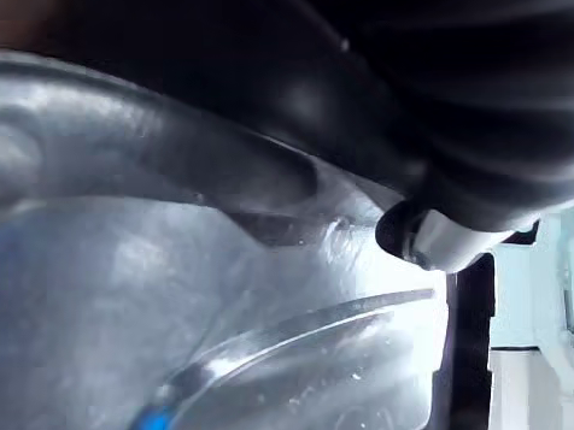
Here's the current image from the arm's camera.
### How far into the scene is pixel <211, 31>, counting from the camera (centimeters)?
7.1 centimeters

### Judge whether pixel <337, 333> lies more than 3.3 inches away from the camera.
yep

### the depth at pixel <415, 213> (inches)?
4.2 inches

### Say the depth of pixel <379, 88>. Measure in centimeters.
8.2 centimeters

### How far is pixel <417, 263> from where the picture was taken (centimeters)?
11.7 centimeters

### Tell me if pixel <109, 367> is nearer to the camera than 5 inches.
yep

